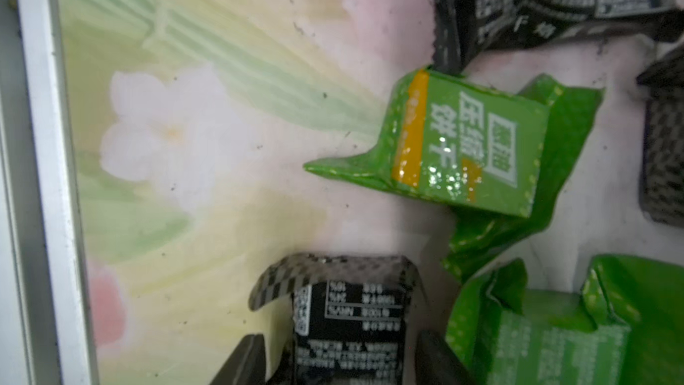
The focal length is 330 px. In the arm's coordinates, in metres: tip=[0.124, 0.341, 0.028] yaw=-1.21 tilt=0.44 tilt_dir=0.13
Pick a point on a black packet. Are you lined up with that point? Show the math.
Black packet: at (348, 363)
Going straight down, the gripper lands at: (339, 352)
Offset right in the picture ~ 0.002 m
Offset up in the picture ~ -0.002 m
Picture right, in the arm's axes = (cos(yaw), sin(yaw)) = (cos(-1.21), sin(-1.21)) = (0.353, -0.936)
Picture up, in the arm's axes = (-sin(yaw), cos(yaw)) = (0.936, 0.353)
Move = offset right * picture right + offset up * picture up = 0.002 * (0.353, -0.936) + (-0.002) * (0.936, 0.353) = (-0.001, -0.003) m
Target = tip + move = (0.124, 0.341) + (-0.001, -0.003) = (0.123, 0.338) m
Distance to move = sqrt((-0.001)**2 + (-0.003)**2) = 0.003 m
Lined up (within 0.02 m)? 0.003 < 0.02, so yes
